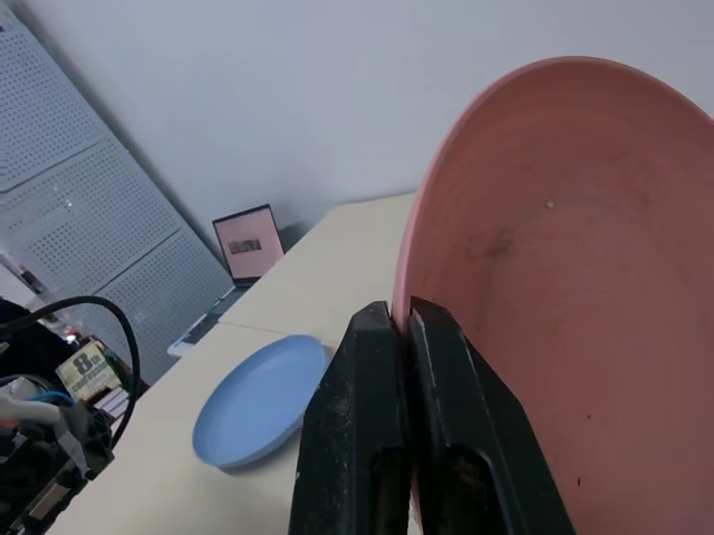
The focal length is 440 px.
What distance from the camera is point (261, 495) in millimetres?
420

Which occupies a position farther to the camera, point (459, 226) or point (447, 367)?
point (459, 226)

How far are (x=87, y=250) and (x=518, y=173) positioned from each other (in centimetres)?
135.5

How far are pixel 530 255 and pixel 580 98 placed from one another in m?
0.054

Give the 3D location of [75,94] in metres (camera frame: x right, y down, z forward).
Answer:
(-0.777, -0.489, 1.224)

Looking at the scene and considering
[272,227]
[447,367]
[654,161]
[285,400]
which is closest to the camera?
[447,367]

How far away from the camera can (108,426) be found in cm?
26.4

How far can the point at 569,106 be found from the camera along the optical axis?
14.0 centimetres

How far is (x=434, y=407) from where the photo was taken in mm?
66

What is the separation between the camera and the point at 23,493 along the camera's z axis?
233mm

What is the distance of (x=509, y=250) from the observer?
0.441 ft

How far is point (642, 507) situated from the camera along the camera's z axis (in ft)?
0.422

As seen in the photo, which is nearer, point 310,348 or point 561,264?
point 561,264

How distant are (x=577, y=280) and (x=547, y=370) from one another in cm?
3.4

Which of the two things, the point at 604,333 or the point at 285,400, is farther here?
the point at 285,400

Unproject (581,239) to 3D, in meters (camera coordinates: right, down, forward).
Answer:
(0.078, -0.010, 0.149)

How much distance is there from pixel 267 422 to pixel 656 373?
42.8cm

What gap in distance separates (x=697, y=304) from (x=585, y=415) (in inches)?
2.72

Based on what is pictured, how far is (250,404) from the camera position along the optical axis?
0.545 m

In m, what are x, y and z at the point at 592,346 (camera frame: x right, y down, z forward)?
(0.077, 0.025, 0.140)

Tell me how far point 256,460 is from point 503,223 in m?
0.418

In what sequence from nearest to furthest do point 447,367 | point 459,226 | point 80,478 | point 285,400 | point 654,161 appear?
1. point 447,367
2. point 459,226
3. point 654,161
4. point 80,478
5. point 285,400

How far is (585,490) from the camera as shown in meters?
0.124
